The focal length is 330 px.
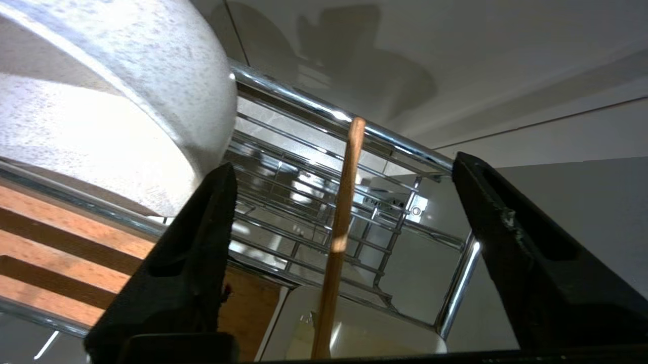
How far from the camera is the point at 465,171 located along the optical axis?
114 millimetres

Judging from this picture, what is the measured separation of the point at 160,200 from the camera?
180mm
